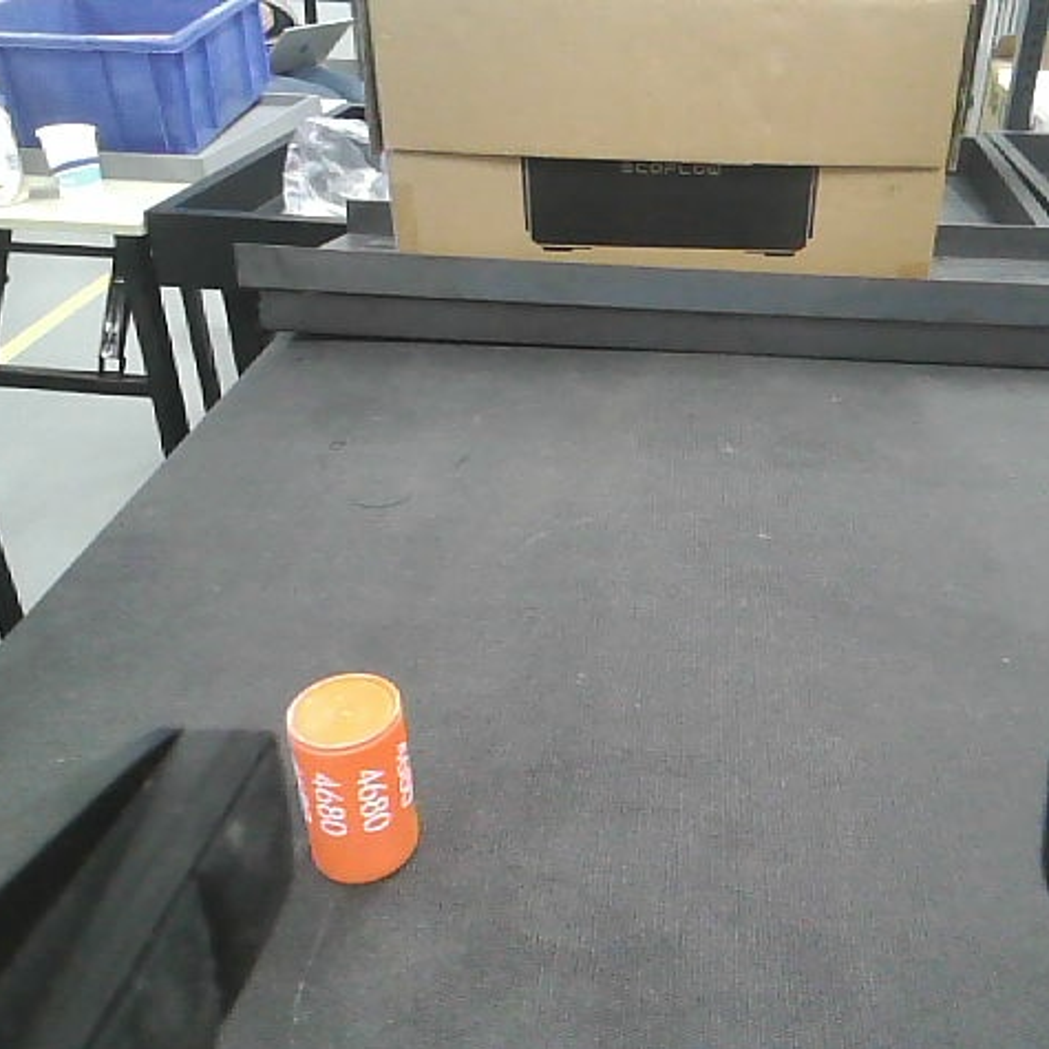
Q: How wide do my fingers need to spread to hold the orange cylindrical container?
[a] 6.9 cm [b] 2.7 cm [c] 4.3 cm [d] 1.7 cm
A: c
Q: How much length does the orange cylindrical container have?
[a] 5.2 cm [b] 8.6 cm
A: b
